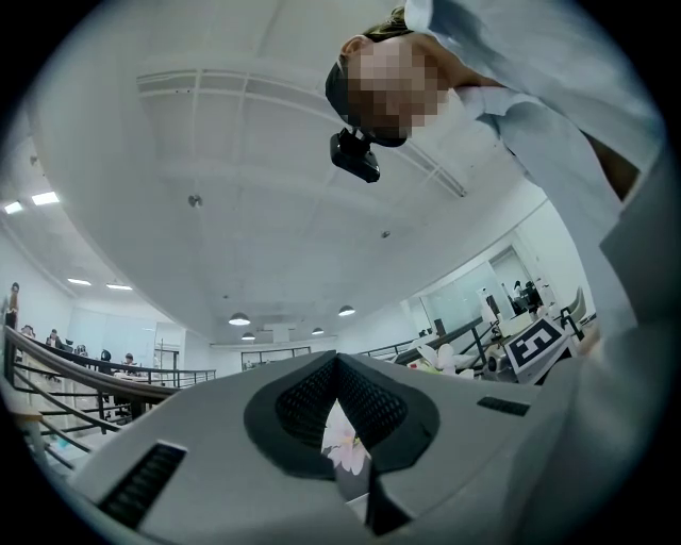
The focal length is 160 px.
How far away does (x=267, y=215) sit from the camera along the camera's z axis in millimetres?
2673

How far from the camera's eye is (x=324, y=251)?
3.90 m

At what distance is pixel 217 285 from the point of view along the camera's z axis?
12.567 ft

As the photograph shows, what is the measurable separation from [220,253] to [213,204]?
1.28 meters

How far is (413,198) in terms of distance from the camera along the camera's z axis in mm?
3021

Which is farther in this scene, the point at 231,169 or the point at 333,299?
the point at 333,299

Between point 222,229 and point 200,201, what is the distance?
1247 millimetres

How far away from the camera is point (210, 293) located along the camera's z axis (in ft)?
12.96

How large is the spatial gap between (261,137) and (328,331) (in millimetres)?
7362

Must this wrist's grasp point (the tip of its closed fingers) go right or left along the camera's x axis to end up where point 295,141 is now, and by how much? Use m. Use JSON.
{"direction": "left", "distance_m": 0.606}

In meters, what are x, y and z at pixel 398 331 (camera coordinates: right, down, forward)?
(1.992, 2.060, 5.130)

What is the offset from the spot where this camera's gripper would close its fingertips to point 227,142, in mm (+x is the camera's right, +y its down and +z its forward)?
(-1469, -1730, 1366)

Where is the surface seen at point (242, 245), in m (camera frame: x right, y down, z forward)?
(-2.076, -0.554, 3.072)

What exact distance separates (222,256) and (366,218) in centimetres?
328.0

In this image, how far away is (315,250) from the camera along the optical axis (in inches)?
149.98

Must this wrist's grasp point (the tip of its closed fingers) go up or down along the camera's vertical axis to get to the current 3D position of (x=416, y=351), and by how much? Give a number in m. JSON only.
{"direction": "down", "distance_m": 0.484}

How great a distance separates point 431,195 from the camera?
298.5cm

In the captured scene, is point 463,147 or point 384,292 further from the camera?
point 384,292

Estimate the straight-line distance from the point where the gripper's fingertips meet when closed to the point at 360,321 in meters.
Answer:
7.01

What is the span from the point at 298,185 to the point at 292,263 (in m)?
2.07

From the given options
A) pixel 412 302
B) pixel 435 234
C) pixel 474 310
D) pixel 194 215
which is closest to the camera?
pixel 194 215

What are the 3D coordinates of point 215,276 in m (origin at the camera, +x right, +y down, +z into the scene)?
(-3.211, 0.122, 3.531)

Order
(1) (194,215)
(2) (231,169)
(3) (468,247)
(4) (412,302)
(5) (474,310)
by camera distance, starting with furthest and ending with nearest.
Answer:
(4) (412,302), (5) (474,310), (3) (468,247), (1) (194,215), (2) (231,169)

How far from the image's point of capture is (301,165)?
2.08 meters

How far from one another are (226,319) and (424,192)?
7490 mm

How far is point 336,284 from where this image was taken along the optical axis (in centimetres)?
531.6

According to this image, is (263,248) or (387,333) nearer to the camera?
(263,248)
